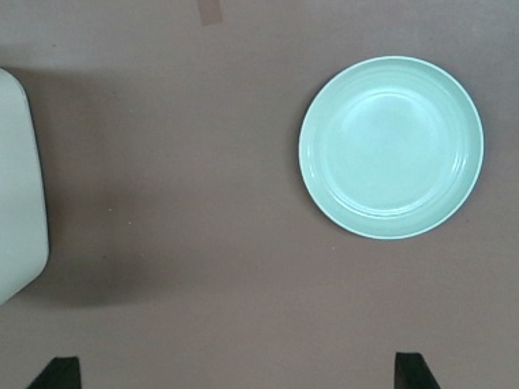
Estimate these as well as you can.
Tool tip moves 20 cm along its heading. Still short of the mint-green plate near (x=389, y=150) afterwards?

yes

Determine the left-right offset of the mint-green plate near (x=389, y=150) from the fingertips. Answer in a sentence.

The left/right gap between the gripper fingers and the mint-green plate near (x=389, y=150) measures 136 mm to the right.

